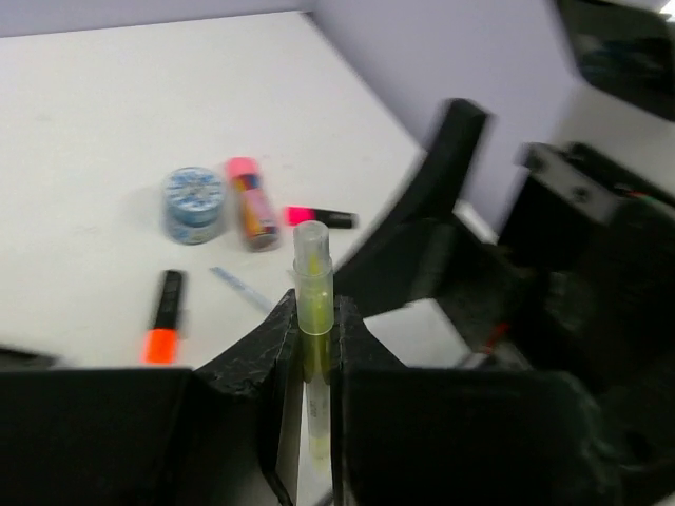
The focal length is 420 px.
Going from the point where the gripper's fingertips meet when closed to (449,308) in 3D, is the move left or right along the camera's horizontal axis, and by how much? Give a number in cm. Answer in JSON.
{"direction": "right", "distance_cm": 6.0}

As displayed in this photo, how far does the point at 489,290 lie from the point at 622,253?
5.7 centimetres

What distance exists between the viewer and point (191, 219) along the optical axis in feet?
1.496

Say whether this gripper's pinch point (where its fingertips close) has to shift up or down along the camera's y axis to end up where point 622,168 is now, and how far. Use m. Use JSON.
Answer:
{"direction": "up", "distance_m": 0.045}

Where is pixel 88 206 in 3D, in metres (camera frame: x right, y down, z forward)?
(-0.290, -0.059, 0.477)

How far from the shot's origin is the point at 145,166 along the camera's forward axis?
530 millimetres

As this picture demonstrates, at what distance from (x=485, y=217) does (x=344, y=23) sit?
46.9 cm

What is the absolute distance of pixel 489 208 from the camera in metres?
0.747

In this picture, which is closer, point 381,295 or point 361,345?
point 361,345

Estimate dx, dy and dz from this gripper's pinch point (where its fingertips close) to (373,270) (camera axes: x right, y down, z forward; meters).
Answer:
(0.022, -0.011, 0.031)

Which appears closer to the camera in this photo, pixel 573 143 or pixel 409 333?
pixel 573 143

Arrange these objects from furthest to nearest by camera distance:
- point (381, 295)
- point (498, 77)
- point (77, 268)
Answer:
1. point (498, 77)
2. point (77, 268)
3. point (381, 295)

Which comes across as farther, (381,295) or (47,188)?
(47,188)

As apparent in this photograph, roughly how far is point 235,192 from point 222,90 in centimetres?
20.6

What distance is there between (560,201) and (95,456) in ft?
0.530

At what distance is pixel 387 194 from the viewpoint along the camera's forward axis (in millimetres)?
672

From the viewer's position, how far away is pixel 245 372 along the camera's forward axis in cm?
7.7

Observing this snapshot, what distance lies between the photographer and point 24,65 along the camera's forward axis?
21.03 inches

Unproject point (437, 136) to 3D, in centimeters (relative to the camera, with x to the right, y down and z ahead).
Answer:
(4.0, -4.8, 16.6)

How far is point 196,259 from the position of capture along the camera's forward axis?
49.5 cm

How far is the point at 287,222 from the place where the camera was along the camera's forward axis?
22.38 inches

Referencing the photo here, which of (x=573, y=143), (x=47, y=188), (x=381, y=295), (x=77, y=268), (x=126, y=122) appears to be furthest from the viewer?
(x=126, y=122)

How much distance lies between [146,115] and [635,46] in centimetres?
59.0

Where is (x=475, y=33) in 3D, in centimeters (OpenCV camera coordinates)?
(21.5, -35.0, 64.1)

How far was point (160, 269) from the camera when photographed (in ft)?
1.551

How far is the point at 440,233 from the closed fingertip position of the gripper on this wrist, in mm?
68

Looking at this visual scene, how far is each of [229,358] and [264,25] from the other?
0.824 metres
